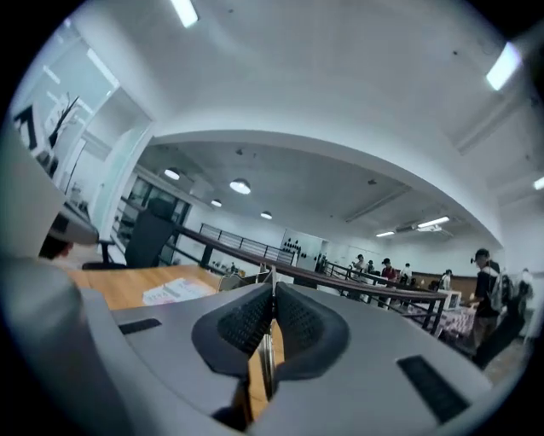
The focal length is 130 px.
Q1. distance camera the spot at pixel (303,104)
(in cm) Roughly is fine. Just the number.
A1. 135

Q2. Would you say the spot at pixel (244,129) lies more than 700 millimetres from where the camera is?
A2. yep

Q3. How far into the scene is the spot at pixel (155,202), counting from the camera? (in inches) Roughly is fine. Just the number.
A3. 40

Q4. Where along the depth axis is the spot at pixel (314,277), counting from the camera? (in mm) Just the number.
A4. 884

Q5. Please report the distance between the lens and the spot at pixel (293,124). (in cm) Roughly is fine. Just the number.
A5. 128

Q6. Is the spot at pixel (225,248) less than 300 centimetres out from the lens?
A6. yep

